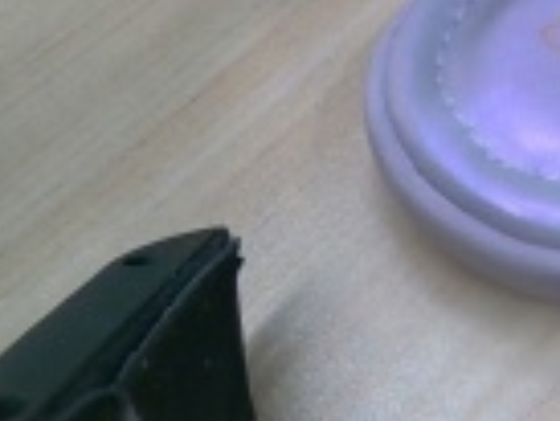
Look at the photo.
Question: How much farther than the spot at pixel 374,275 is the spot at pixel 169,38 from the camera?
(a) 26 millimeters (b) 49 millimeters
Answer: (a)

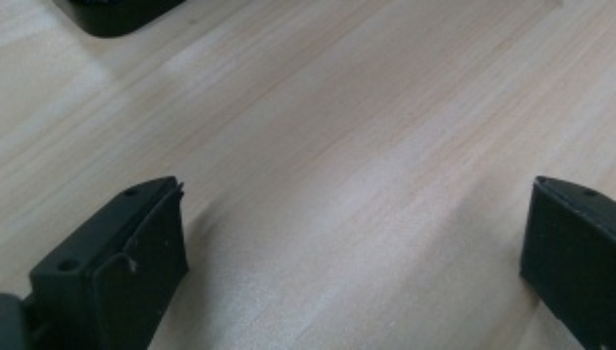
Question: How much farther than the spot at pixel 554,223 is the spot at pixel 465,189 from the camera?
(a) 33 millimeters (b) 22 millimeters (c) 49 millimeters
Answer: (a)

